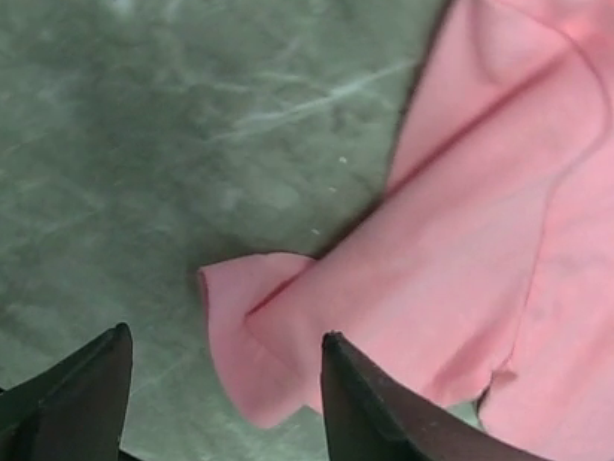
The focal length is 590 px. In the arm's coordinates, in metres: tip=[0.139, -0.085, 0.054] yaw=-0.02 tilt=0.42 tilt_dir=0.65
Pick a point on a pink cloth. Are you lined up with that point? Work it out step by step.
Pink cloth: pixel (540, 258)
Going straight down, the gripper lands at: (181, 242)
Error right in the image ≈ 0.149 m
Error up in the image ≈ -0.034 m
Image right, in the arm's axes = (cos(yaw), sin(yaw)) = (cos(-0.02), sin(-0.02)) = (1.000, -0.020)
Image up, in the arm's axes = (-sin(yaw), cos(yaw)) = (0.020, 1.000)
Move = error right × image right + error up × image up = 0.149 × (1.000, -0.020) + (-0.034) × (0.020, 1.000) = (0.148, -0.037) m
New position = tip + move = (0.139, -0.085) + (0.148, -0.037) = (0.287, -0.122) m
Length of the move = √(0.148² + (-0.037)²) = 0.153 m
Lined up (within 0.02 m)? 0.153 ≥ 0.02, so no
